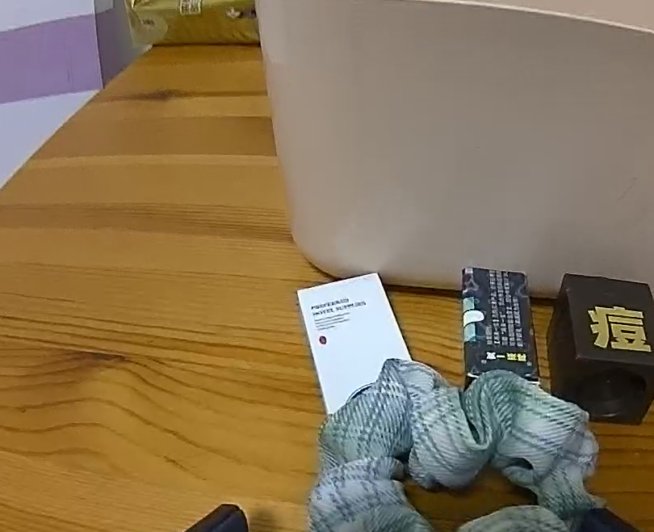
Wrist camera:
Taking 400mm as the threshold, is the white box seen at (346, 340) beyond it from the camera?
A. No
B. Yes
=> A
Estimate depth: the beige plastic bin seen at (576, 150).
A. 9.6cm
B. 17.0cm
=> B
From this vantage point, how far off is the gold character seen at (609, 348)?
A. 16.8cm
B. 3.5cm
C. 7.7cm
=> A
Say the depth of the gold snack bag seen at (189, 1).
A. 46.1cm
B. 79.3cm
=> A
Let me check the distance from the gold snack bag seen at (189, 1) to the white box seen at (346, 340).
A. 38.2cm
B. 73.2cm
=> A
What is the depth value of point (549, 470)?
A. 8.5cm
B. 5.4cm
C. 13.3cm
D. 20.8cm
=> C
